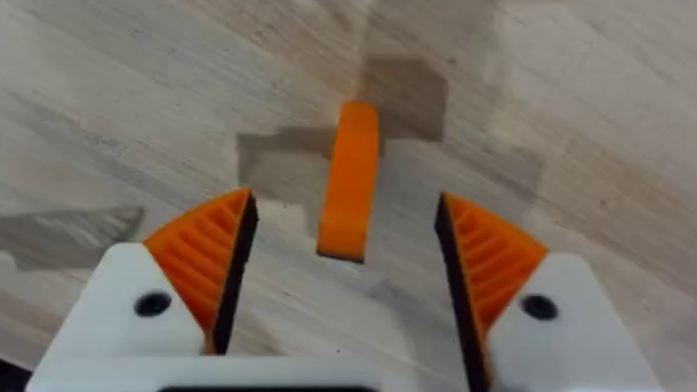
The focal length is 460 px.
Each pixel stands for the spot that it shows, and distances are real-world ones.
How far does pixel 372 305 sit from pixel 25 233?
0.230 metres

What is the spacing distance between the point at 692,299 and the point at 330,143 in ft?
0.833

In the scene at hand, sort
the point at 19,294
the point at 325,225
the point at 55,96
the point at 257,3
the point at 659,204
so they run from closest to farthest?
1. the point at 325,225
2. the point at 257,3
3. the point at 55,96
4. the point at 659,204
5. the point at 19,294

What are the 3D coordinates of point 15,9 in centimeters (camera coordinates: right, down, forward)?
(-17.3, -9.7, 22.9)

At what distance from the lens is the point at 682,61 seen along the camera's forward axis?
9.31 inches

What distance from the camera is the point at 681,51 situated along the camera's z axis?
234 millimetres

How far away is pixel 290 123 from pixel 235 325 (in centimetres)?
15.4

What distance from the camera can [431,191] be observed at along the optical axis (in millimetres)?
270

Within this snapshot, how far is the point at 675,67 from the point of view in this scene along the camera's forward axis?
0.781 feet

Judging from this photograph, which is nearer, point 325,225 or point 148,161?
point 325,225

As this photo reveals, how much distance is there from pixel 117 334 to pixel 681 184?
0.294 m

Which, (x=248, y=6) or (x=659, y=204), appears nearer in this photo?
(x=248, y=6)

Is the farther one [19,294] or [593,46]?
[19,294]

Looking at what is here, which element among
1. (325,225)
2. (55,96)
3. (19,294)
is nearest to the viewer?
(325,225)

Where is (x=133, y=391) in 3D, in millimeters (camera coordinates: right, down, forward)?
(-53, 48, 112)

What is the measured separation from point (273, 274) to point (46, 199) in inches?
5.81

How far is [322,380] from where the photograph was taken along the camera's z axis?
110mm

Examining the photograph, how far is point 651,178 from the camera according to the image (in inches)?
10.42

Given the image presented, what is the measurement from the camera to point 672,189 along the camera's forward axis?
26.7 cm

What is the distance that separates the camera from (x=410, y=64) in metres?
0.239

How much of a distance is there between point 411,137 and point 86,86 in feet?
0.599

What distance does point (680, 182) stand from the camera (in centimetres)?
26.5

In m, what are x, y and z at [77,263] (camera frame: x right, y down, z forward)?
(-0.179, 0.044, 0.297)
